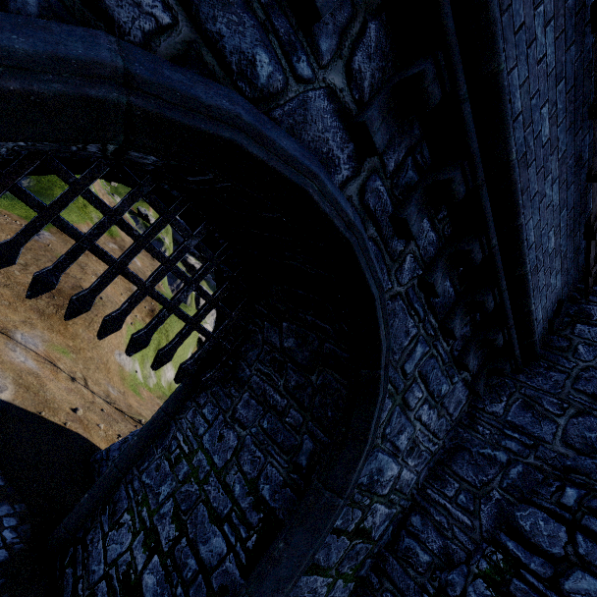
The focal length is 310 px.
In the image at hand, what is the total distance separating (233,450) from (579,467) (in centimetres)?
527

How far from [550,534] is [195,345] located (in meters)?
37.8

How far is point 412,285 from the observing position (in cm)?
380

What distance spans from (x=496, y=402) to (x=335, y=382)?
366 cm

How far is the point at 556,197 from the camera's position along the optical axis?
444 cm

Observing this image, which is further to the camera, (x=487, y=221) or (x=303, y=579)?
(x=303, y=579)

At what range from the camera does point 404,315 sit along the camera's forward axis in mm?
3861

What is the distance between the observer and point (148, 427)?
644 cm

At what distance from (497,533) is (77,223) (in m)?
34.4

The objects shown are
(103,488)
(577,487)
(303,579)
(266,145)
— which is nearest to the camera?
(266,145)

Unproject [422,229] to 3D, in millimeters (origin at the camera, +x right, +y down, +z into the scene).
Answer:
(1425, -793, 3621)

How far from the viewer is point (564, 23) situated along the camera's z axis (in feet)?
10.8

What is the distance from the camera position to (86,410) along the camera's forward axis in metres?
11.6

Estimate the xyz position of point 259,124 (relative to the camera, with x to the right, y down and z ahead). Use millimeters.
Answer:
(-244, -1095, 1990)

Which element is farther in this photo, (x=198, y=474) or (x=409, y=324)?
(x=198, y=474)

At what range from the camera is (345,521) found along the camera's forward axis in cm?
435

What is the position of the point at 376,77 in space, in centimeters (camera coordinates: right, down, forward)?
(66, -187, 268)

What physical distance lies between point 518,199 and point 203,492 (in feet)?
19.7

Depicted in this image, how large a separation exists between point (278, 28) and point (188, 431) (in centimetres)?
623

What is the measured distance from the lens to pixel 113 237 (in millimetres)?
34429

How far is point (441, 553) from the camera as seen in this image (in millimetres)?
4928

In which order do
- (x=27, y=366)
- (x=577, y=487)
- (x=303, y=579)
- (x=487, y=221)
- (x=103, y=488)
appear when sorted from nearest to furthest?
1. (x=487, y=221)
2. (x=303, y=579)
3. (x=577, y=487)
4. (x=103, y=488)
5. (x=27, y=366)

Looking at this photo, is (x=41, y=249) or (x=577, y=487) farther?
(x=41, y=249)
